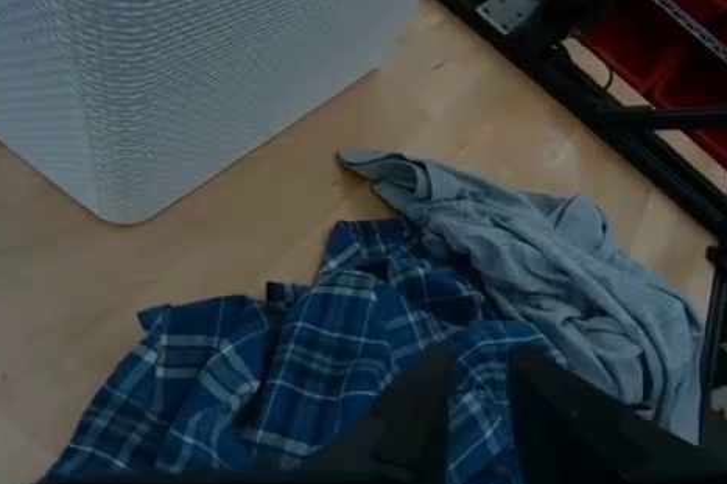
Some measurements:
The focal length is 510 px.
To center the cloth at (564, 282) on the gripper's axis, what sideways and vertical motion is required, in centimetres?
right by 8.5 cm and down by 7.3 cm
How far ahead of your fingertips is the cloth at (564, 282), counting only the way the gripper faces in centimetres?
around 25.5 cm
